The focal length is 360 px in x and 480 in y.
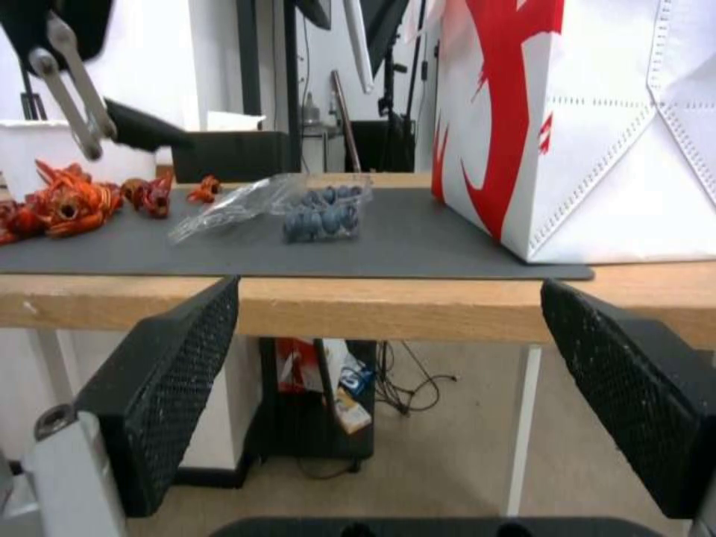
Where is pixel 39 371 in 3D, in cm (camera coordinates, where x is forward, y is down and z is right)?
(96.8, 20.0, -85.4)

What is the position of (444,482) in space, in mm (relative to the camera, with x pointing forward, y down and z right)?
(1182, 516, 280)

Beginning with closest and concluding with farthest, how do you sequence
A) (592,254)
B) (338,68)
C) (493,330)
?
(493,330), (592,254), (338,68)

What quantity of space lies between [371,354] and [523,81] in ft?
4.501

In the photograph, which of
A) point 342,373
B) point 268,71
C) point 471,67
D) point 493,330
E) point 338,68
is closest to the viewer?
point 493,330

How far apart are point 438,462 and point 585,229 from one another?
43.47 inches

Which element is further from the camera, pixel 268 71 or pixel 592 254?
pixel 268 71

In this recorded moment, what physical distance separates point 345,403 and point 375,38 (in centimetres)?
104.6

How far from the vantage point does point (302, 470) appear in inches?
48.21

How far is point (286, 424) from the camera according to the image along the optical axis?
4.250ft

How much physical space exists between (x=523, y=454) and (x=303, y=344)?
75.0 centimetres

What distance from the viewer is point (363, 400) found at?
135.9 cm

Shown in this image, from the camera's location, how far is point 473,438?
1.346m

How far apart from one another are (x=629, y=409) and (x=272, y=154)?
2.408 feet

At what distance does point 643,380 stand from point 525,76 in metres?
0.250

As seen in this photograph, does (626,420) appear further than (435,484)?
No

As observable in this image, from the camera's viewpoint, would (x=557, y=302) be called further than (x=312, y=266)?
No

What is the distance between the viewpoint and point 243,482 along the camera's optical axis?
118.2 cm

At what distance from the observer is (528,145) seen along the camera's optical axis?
0.915 ft

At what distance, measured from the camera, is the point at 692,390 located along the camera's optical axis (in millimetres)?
68

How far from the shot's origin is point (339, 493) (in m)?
1.147

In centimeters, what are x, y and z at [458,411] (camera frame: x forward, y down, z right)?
(146.9, 42.3, 40.4)

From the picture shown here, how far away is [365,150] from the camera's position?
2.836m
